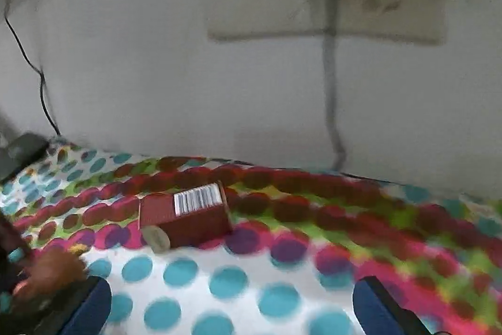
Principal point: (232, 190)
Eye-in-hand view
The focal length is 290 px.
1. Hey, could you tell me where the doll sits relative to the gripper camera? Give me x, y, z in cm, with the axes defined as x right, y down, z forward.
(-11.4, 4.7, 15.6)
